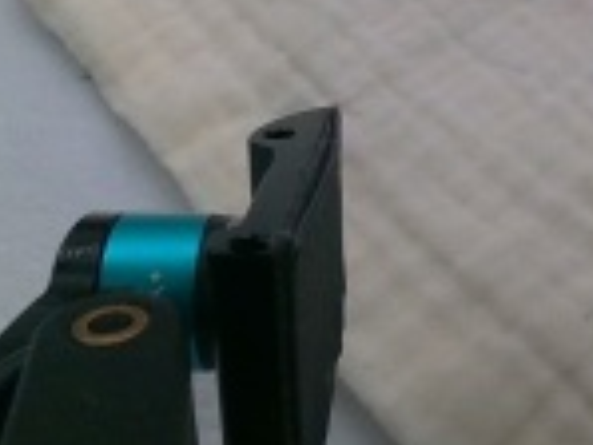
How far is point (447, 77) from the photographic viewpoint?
6.15 inches

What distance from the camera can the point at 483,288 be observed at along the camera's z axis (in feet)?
0.45

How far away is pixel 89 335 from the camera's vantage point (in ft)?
0.23

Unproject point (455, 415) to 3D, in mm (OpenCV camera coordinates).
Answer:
(24, 28, 128)

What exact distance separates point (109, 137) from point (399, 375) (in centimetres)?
6.6

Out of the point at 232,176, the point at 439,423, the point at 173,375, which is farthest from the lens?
the point at 232,176

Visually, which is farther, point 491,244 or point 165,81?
point 165,81

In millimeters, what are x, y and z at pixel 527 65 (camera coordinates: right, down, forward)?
(43, -29, 156)

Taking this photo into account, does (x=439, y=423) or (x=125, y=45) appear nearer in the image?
(x=439, y=423)

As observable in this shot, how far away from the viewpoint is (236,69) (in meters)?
0.16

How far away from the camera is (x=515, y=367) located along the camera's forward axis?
130 mm

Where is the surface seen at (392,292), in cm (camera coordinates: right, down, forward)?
(1.5, 1.1, 13.8)

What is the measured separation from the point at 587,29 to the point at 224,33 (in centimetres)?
7.0

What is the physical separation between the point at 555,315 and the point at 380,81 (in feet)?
0.17

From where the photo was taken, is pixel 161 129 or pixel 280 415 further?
pixel 161 129

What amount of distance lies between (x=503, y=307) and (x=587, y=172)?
0.097 ft

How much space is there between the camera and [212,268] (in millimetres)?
77

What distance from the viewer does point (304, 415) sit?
0.264 ft

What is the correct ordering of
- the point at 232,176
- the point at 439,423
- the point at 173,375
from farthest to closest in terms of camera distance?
the point at 232,176, the point at 439,423, the point at 173,375

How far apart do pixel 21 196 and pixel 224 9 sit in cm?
5.1

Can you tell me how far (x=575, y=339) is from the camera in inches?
5.17

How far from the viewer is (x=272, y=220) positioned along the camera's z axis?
7.9 centimetres
